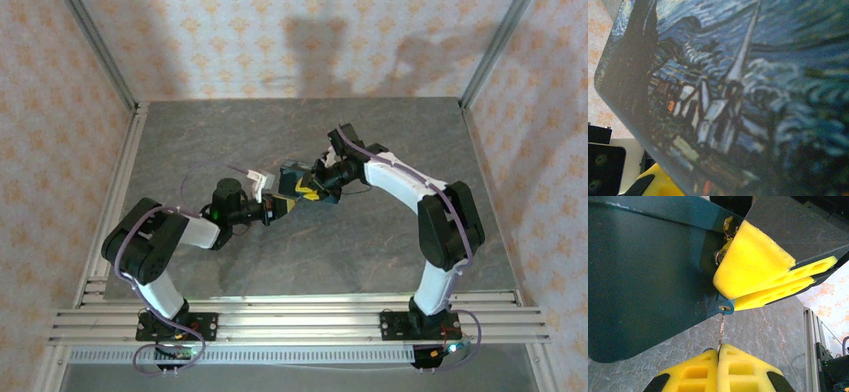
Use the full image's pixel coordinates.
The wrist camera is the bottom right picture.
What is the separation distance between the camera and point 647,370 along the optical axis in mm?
152

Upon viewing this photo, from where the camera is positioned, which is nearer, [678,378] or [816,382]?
[678,378]

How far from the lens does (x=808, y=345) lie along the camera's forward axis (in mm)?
445

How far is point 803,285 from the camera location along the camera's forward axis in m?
0.11

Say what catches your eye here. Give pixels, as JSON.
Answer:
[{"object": "key", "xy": [721, 328]}]

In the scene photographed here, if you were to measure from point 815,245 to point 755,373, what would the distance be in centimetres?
6.3

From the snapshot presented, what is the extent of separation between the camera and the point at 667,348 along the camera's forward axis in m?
0.18

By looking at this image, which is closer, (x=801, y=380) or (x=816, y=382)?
(x=801, y=380)

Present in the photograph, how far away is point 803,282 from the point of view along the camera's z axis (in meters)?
0.10

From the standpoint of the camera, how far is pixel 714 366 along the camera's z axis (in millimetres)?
69

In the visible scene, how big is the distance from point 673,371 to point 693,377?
12mm

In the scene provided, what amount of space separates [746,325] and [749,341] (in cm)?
3.2

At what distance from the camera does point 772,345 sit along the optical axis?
0.32 m

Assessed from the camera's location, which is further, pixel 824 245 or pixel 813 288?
pixel 813 288

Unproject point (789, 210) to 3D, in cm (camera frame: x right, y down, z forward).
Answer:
(3.5, -4.0, 7.5)

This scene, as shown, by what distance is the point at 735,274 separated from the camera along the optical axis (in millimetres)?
84

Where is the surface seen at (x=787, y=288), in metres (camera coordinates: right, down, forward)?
(0.043, -0.004, 0.097)

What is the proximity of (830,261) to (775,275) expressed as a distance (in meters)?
0.03
